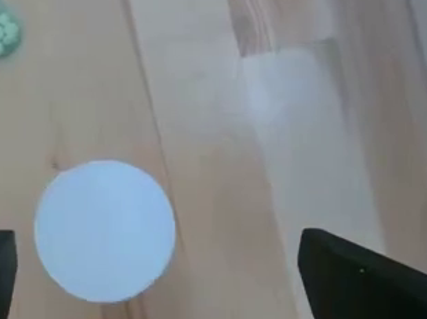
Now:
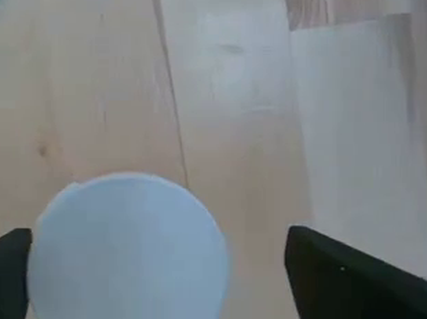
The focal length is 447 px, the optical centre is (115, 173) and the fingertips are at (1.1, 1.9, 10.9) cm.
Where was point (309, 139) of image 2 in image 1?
[264, 140]
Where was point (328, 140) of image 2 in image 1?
[280, 140]
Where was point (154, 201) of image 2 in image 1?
[119, 182]
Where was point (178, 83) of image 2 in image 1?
[156, 103]
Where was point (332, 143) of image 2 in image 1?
[283, 142]
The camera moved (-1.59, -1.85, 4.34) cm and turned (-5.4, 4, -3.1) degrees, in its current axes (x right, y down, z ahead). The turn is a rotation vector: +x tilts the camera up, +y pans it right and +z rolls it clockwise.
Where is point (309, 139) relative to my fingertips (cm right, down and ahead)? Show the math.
Same point in image 1: (264, 140)
Lens distortion: small
With the camera's turn undone = (264, 140) rotated by (5.4, -4, 3.1) degrees = (234, 106)
Parallax in x = 234 - 309 = -75 px
Pixels from centre = 234 - 115 = 119 px
Depth = (focal length * move right - pixels from centre * move ahead) / parallax = (447 * (-1.59) - 119 * 4.34) / (-75) = (-710.73 - 516.46) / (-75) = -1227.19 / (-75) = 16.4 cm
Right of the camera = (x - centre x) * depth / focal length = (309 - 115) * 16.4 / 447 = 7.1 cm
Down from the camera = (y - centre y) * depth / focal length = (139 - 173) * 16.4 / 447 = -1.2 cm
From the fingertips = (right, down, depth) - fingertips = (7.1, -1.2, 16.4) - (1.1, 1.9, 10.9) = (6.0, -3.1, 5.5) cm
Between the fingers? no
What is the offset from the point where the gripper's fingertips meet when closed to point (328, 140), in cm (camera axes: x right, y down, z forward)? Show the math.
Same point in image 1: (280, 140)
Lens distortion: small
With the camera's turn undone = (280, 140) rotated by (5.4, -4, 3.1) degrees = (250, 107)
Parallax in x = 250 - 328 = -78 px
Pixels from centre = 250 - 115 = 135 px
Depth = (focal length * move right - pixels from centre * move ahead) / parallax = (447 * (-1.59) - 135 * 4.34) / (-78) = (-710.73 - 585.9) / (-78) = -1296.63 / (-78) = 16.6 cm
Right of the camera = (x - centre x) * depth / focal length = (328 - 115) * 16.6 / 447 = 7.9 cm
Down from the camera = (y - centre y) * depth / focal length = (140 - 173) * 16.6 / 447 = -1.2 cm
From the fingertips = (right, down, depth) - fingertips = (7.9, -1.2, 16.6) - (1.1, 1.9, 10.9) = (6.8, -3.1, 5.7) cm
Between the fingers? no
